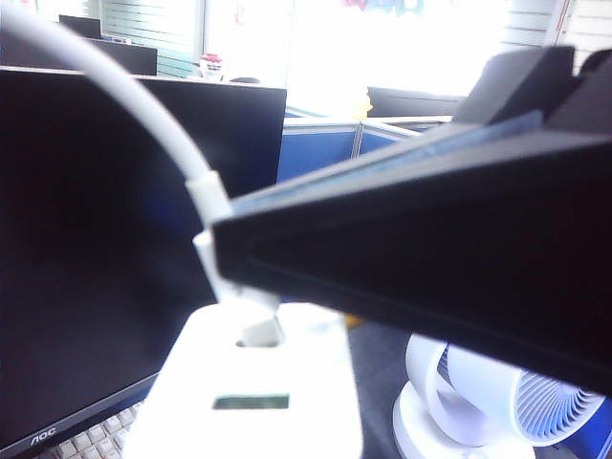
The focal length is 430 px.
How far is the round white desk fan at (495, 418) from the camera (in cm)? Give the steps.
Physical span: about 21.8 cm
Edge pixels: (401, 394), (566, 436)
Apparent span = sqrt((566 - 401)^2 + (436 - 394)^2) = 170 px
Distance = focal length * physical span / apparent span = 430 * 21.8 / 170 = 55.1 cm
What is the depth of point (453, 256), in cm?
6.8
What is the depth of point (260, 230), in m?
0.067
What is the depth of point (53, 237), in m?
0.380
